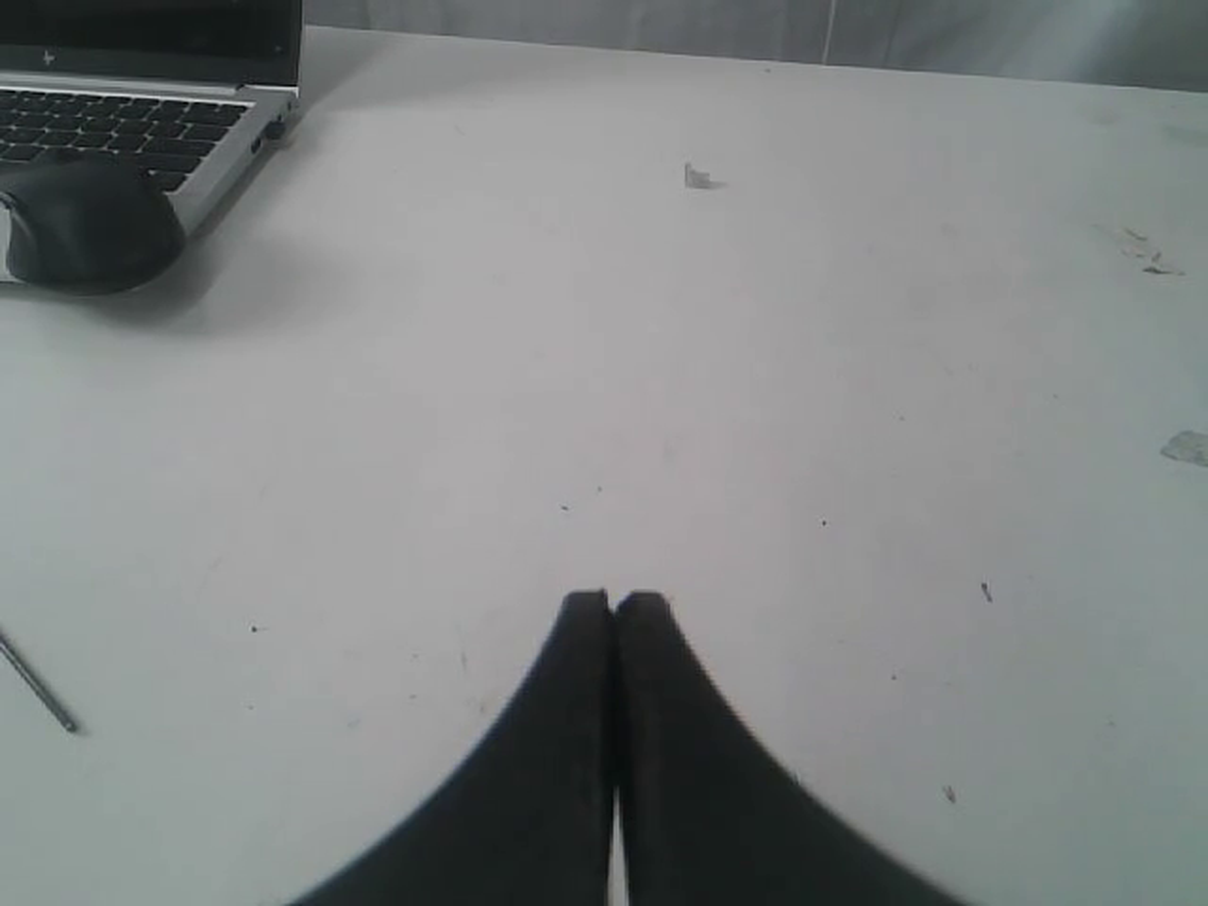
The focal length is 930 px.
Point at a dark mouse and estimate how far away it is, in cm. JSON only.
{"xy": [85, 223], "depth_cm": 36.6}
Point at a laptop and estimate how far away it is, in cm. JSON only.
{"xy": [140, 97], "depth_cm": 51.3}
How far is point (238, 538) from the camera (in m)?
0.298
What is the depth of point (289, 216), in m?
0.465
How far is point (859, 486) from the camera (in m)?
0.331
